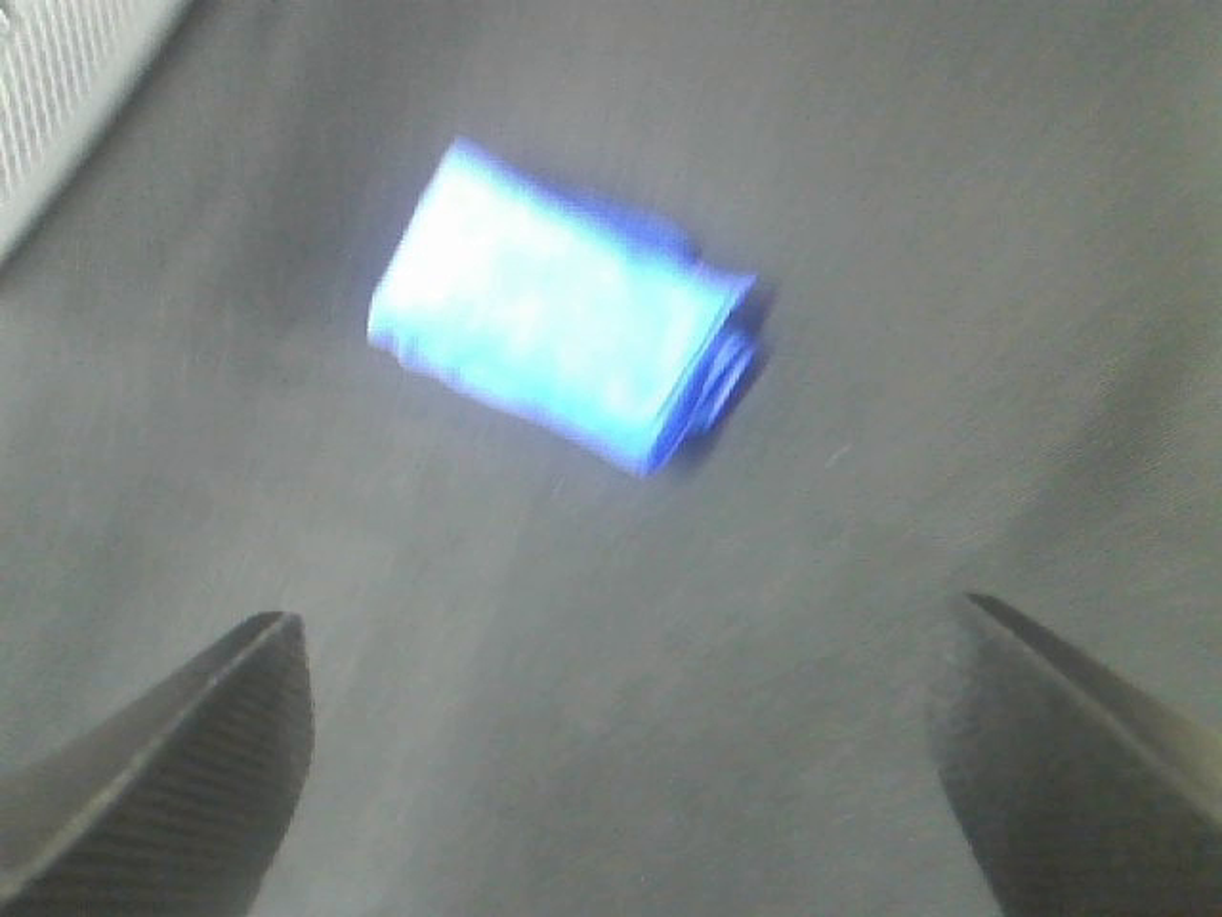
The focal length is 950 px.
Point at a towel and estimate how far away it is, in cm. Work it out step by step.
Position in the image: (556, 352)
Edge pixels: (403, 235), (740, 390)
Span in pixels = √((740 - 403)² + (390 - 235)²) = 371 px
Actual span ≈ 20.3 cm
Depth = focal length × actual span / span in pixels = 950 × 20.3 / 371 = 52.0 cm
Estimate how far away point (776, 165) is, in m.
0.523
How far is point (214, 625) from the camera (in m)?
0.542
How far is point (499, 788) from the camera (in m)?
0.472
